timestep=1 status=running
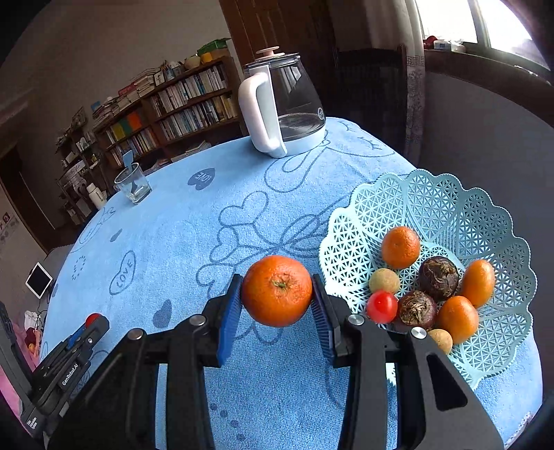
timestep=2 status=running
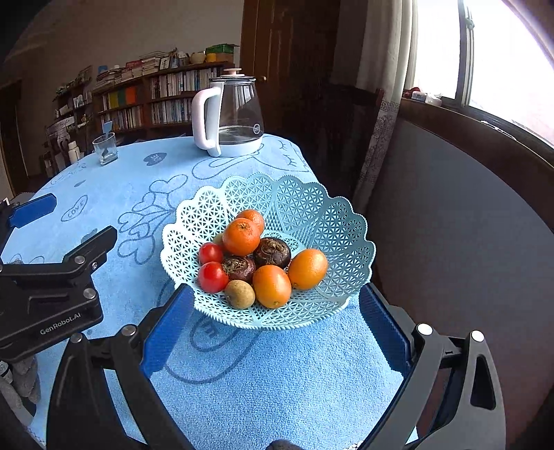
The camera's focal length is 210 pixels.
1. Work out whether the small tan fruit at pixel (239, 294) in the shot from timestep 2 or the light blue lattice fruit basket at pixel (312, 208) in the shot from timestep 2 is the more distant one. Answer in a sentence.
The light blue lattice fruit basket is the more distant one.
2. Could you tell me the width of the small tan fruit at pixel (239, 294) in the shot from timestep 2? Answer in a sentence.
My estimate is 2.7 centimetres.
